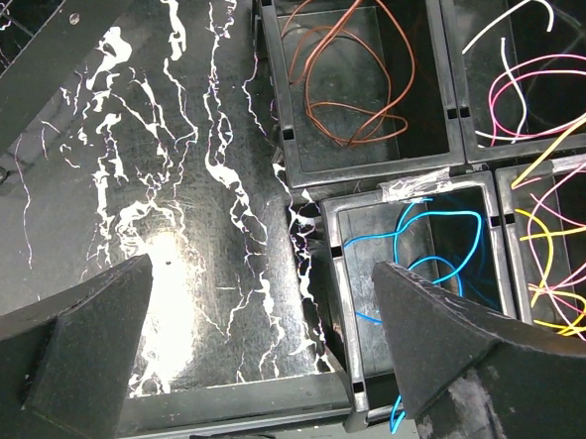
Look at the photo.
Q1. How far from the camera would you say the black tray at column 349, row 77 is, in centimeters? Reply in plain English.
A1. The black tray at column 349, row 77 sits about 32.7 cm away.

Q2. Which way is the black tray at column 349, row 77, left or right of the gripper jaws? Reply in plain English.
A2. That's right.

